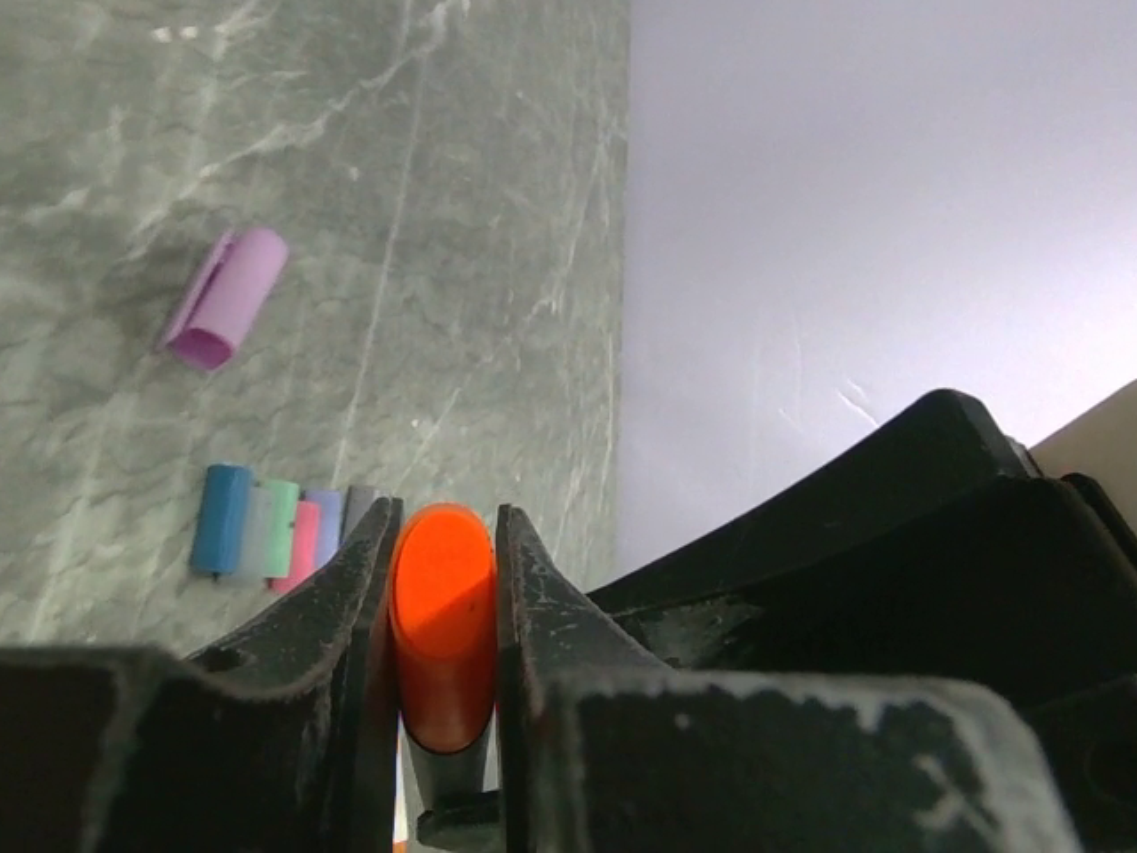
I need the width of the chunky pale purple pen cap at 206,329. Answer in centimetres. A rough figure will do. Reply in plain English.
Measured across, the chunky pale purple pen cap at 206,329 comes to 2 cm.
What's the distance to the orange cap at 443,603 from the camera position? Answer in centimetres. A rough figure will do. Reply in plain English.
The orange cap at 443,603 has a depth from the camera of 11 cm.
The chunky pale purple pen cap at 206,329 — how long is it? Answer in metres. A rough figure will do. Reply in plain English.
A ruler laid along the chunky pale purple pen cap at 206,329 would read about 0.04 m.
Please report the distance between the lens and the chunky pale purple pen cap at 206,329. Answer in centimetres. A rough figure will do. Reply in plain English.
The z-distance from the camera to the chunky pale purple pen cap at 206,329 is 20 cm.
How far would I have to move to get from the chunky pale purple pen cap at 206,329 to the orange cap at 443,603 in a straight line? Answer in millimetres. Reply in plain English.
The chunky pale purple pen cap at 206,329 and the orange cap at 443,603 are 121 mm apart.
